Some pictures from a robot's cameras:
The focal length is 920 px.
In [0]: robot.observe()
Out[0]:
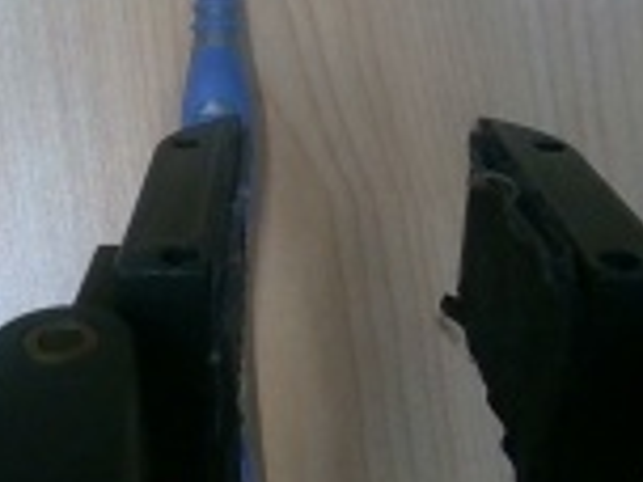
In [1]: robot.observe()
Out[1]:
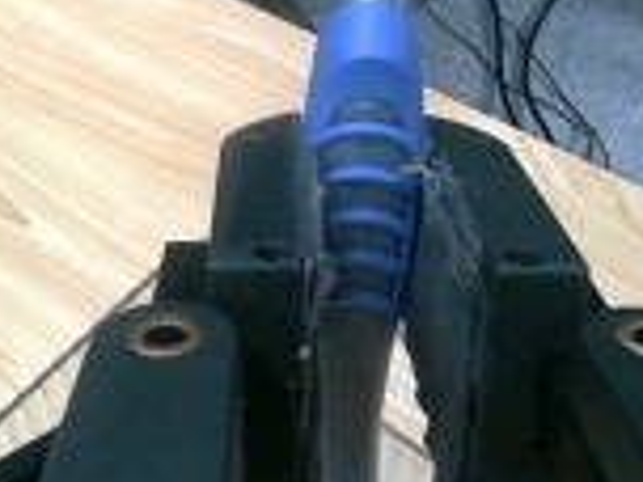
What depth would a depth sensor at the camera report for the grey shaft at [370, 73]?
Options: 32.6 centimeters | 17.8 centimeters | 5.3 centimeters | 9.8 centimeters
9.8 centimeters
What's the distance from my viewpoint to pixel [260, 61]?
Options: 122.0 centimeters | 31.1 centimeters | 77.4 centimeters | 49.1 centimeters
49.1 centimeters
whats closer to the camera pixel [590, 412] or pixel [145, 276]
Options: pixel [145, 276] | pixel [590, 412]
pixel [590, 412]
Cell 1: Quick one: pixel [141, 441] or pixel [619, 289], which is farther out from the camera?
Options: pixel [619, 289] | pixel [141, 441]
pixel [619, 289]
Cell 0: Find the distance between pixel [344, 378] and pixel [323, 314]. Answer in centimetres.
1.3 centimeters
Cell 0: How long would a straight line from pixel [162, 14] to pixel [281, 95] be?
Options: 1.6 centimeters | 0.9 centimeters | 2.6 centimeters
2.6 centimeters
